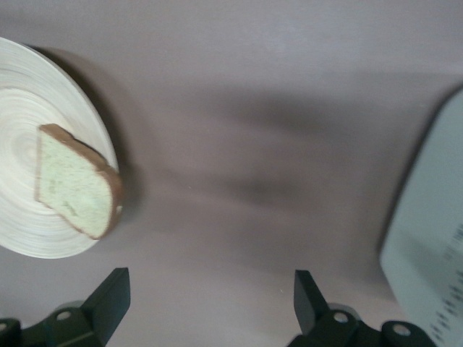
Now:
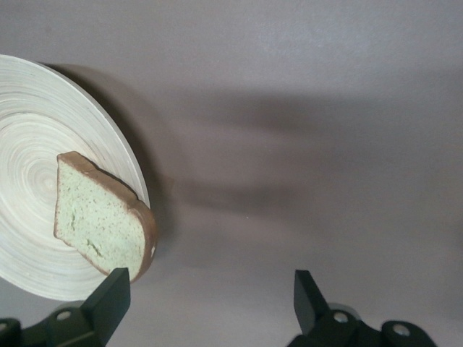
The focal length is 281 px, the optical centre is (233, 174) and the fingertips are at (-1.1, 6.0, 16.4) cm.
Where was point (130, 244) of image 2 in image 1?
[99, 202]
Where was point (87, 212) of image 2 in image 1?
[64, 176]
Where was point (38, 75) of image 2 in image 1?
[21, 54]
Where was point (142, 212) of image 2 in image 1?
[110, 174]
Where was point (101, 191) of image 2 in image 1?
[76, 156]
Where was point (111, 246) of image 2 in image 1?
[84, 205]
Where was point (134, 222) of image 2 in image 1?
[103, 182]
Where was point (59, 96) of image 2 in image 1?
[40, 73]
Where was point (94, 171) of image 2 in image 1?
[71, 140]
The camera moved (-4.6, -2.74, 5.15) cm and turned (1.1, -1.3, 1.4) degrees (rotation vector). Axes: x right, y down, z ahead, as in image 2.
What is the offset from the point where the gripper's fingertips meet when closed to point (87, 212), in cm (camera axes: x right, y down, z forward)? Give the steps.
In image 1: (64, 176)
Lens distortion: small
With the camera's turn undone = (64, 176) rotated by (-1.1, 1.3, -1.4) degrees = (73, 185)
Shift in y = 185 - 212 = -27 px
Pixels from centre = 185 - 174 = 11 px
Depth = (focal length * move down - pixels from centre * move ahead) / shift = (281 * (-2.74) - 11 * 5.15) / (-27) = (-769.94 - 56.65) / (-27) = -826.59 / (-27) = 30.6 cm
Right of the camera ~ -16.1 cm
Down from the camera ~ 4.1 cm
Offset = (right, down, depth) - fingertips = (-16.1, 4.1, 30.6) - (-1.1, 6.0, 16.4) = (-15.0, -1.9, 14.2) cm
Between the fingers? no
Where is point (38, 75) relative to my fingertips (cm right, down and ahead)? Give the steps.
In image 1: (21, 54)
Lens distortion: small
With the camera's turn undone = (21, 54) rotated by (-1.1, 1.3, -1.4) degrees = (30, 67)
Shift in x = 30 - 38 = -8 px, too small to triangulate
Estimated depth ~ 27.4 cm
Right of the camera ~ -19.2 cm
Down from the camera ~ -9.8 cm
Offset = (right, down, depth) - fingertips = (-19.2, -9.8, 27.4) - (-1.1, 6.0, 16.4) = (-18.1, -15.8, 11.0) cm
Between the fingers? no
